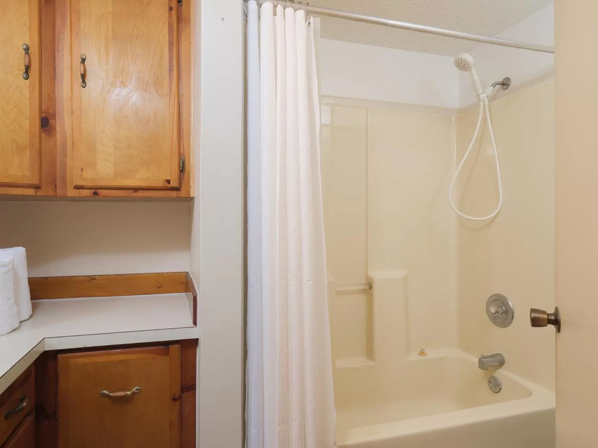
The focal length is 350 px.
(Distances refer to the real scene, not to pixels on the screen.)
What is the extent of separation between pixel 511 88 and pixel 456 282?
3.69 feet

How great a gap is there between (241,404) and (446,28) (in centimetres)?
202

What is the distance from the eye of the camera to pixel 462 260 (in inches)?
83.9

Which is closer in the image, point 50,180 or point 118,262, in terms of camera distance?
point 50,180

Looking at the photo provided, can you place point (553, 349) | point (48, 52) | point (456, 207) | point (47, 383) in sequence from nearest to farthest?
point (47, 383) < point (48, 52) < point (553, 349) < point (456, 207)

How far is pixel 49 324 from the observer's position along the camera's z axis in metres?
1.18

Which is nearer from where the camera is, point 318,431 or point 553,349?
point 318,431

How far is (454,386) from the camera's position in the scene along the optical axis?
6.58 feet

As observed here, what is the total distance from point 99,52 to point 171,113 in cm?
32

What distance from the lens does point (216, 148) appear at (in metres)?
1.05

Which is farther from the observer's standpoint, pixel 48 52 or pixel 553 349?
pixel 553 349

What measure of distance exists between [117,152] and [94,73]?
0.29 metres

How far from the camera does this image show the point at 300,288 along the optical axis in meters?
1.11

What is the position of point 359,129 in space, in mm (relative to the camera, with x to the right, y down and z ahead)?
(345, -536, 1978)

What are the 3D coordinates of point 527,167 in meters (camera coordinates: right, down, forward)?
(1.11, -0.27, 1.69)

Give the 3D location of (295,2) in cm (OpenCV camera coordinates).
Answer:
(-1, -85, 133)

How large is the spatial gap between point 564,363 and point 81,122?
162cm

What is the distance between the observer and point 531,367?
1.65 m

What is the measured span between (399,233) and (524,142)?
77 cm

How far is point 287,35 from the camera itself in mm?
1121

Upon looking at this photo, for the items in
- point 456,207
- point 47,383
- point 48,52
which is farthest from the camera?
point 456,207

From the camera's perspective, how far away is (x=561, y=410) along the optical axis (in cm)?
81

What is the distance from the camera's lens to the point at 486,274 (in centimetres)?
194
